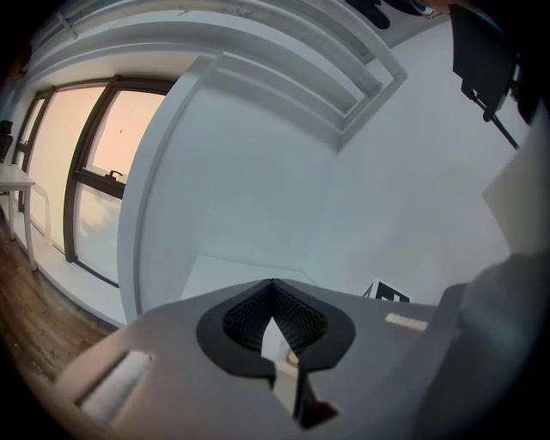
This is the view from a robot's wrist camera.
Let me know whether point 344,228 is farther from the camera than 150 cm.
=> no
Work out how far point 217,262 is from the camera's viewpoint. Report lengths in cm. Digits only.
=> 56.0
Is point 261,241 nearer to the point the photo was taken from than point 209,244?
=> no
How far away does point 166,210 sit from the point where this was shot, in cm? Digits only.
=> 50.3
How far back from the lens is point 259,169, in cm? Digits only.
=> 62.6
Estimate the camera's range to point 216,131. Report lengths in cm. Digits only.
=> 52.6
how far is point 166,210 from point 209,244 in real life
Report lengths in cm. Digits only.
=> 26.4
